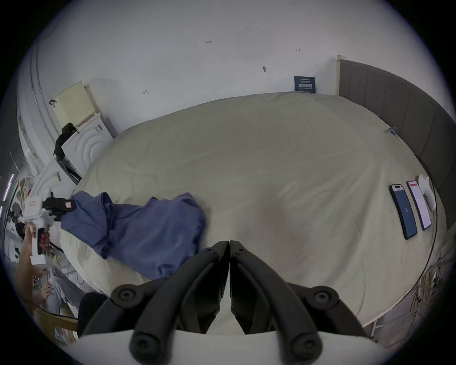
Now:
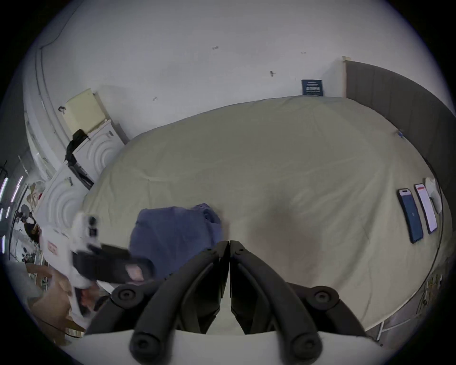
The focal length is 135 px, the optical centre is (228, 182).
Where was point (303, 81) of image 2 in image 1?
[295, 78]
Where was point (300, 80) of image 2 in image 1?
[293, 77]
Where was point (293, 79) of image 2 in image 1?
[286, 76]
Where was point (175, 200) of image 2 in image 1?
[159, 192]
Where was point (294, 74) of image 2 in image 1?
[287, 70]
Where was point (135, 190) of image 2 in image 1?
[120, 183]
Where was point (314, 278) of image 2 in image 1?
[305, 273]
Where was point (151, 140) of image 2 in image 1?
[140, 133]
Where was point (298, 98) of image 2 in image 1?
[289, 94]
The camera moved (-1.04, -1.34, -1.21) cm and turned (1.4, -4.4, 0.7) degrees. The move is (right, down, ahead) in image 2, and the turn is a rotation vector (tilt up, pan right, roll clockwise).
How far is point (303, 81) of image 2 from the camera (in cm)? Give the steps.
Same point in image 1: (295, 78)
Lens distortion: too large to triangulate
Estimated depth ≈ 70.9 cm
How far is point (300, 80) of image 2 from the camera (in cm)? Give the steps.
Same point in image 1: (293, 77)
Lens distortion: too large to triangulate
Estimated depth ≈ 71.2 cm
